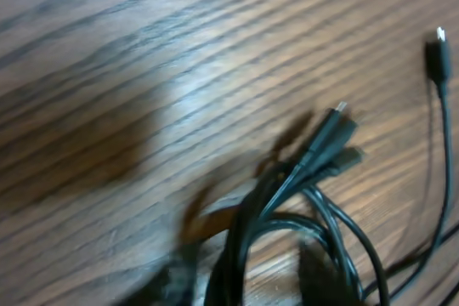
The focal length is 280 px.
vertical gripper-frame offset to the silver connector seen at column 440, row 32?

A correction of 0.065 m up.

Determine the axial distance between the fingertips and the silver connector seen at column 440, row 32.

Around 0.115 m forward.

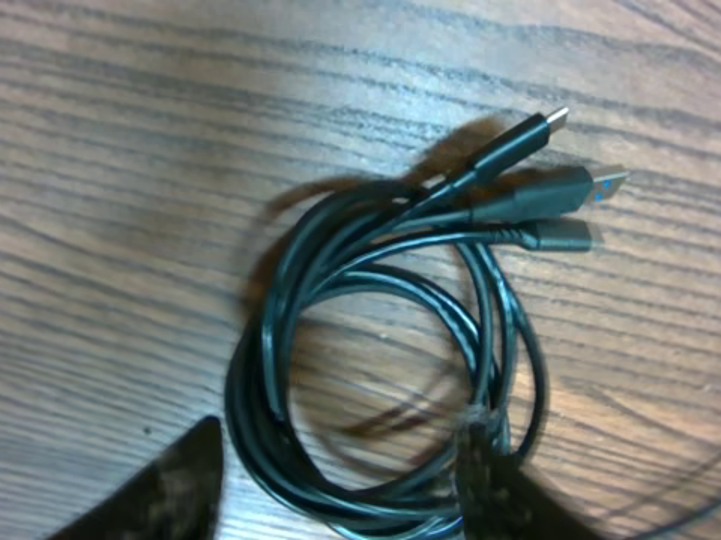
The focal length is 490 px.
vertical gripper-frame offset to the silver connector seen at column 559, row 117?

A correction of 0.048 m up.

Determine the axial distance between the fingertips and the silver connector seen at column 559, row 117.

Around 0.092 m forward.

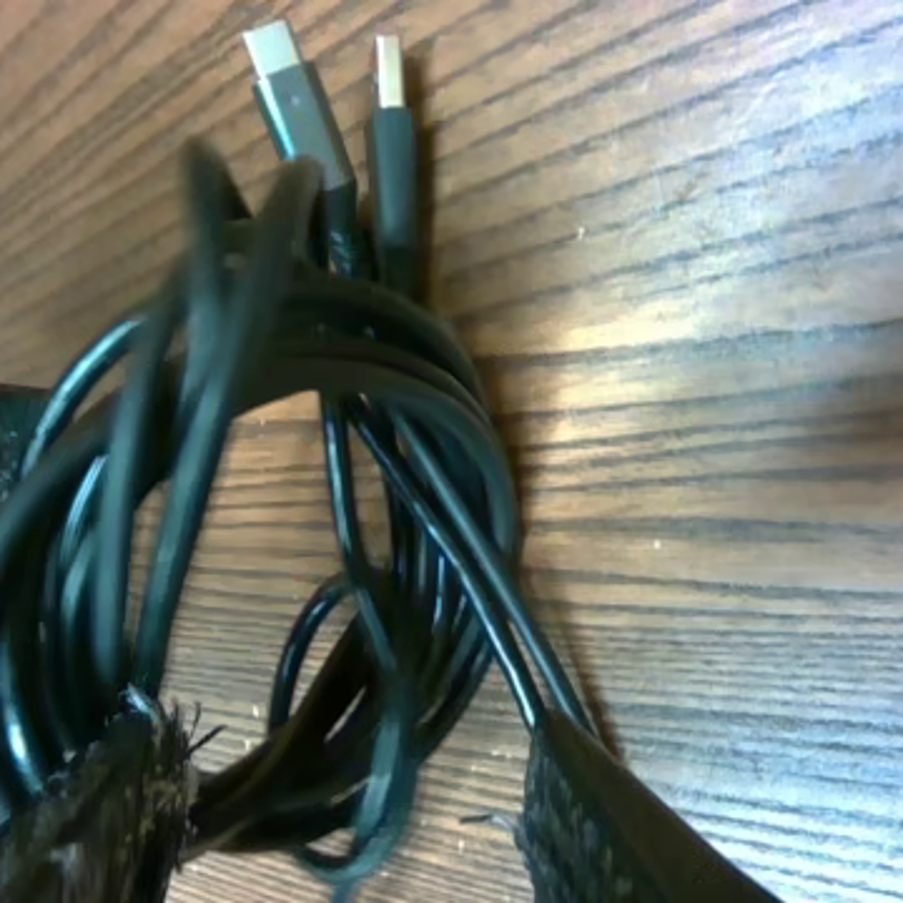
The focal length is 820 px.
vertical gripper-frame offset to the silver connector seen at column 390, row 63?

A correction of 0.073 m up.

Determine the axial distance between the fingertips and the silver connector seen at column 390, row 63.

Around 0.098 m forward.

